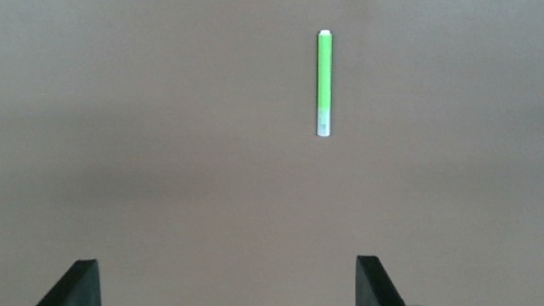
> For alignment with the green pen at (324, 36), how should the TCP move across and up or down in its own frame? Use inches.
right: 3.6 in and up: 4.3 in
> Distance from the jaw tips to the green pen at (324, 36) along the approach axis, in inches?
14.9 in
